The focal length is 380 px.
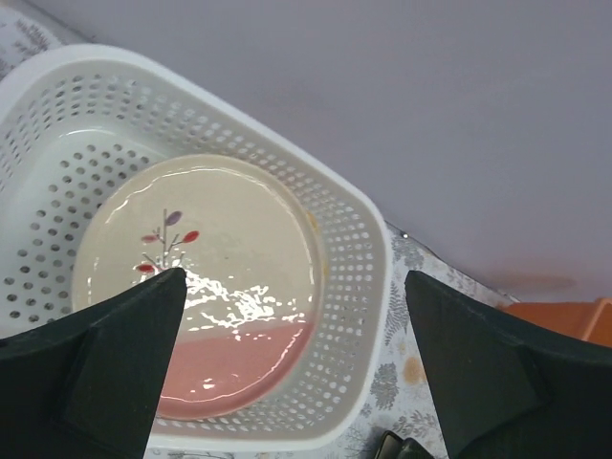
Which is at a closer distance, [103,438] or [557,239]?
[103,438]

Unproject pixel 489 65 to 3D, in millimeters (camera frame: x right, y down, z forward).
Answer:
(134, -118, 261)

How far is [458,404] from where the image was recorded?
0.334ft

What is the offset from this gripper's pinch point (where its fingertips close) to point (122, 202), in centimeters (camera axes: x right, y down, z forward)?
(-12.4, -4.0, 11.8)

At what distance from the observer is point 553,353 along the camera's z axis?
0.069 meters

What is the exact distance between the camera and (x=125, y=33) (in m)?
0.307

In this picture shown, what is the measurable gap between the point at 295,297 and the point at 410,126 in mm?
190

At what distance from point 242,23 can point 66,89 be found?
0.130 metres

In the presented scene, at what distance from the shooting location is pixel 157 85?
0.882 feet

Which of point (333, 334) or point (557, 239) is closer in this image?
point (333, 334)

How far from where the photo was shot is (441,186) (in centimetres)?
42.8

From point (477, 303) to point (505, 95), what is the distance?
24.0cm

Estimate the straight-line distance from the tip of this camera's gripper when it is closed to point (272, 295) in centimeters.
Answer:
18.7

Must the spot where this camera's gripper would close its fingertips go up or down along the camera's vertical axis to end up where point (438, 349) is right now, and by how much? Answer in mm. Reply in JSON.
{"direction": "down", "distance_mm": 18}

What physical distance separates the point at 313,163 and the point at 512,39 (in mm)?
173

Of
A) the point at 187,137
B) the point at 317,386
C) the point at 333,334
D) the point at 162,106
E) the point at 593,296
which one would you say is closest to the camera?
the point at 162,106

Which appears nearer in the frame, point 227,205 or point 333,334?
point 227,205

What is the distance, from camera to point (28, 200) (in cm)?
27.8

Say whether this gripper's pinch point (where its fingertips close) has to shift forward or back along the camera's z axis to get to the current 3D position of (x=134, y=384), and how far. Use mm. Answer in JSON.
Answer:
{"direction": "back", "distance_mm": 45}

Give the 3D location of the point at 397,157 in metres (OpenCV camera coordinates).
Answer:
(0.105, -0.080, 0.397)

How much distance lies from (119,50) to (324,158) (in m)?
0.233

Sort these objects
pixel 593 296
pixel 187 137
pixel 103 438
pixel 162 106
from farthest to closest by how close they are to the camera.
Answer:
1. pixel 593 296
2. pixel 187 137
3. pixel 162 106
4. pixel 103 438

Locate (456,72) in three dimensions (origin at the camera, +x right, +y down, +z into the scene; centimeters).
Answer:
(11.6, -11.8, 27.4)

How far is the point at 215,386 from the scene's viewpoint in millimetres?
297

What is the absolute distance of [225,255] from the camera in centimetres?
31.0

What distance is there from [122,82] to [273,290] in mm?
201

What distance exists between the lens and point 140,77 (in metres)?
0.261
